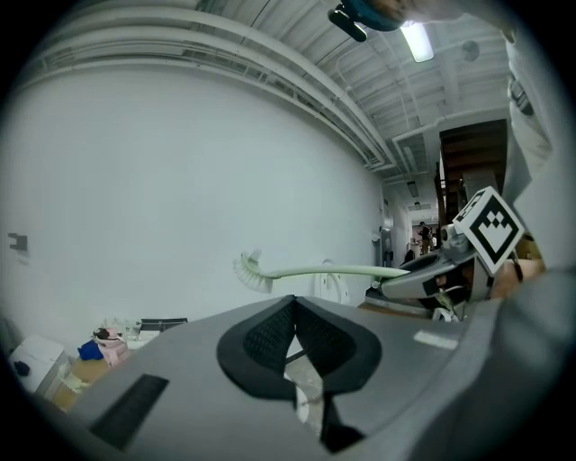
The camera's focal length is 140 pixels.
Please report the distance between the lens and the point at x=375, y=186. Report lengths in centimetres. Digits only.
247.4
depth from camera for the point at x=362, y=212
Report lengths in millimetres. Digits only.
1953
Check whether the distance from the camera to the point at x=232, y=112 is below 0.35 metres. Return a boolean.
False
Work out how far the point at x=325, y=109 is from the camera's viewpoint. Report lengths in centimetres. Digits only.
124.9
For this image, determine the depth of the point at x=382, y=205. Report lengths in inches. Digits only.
104.1
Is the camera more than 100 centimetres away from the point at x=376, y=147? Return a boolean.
True
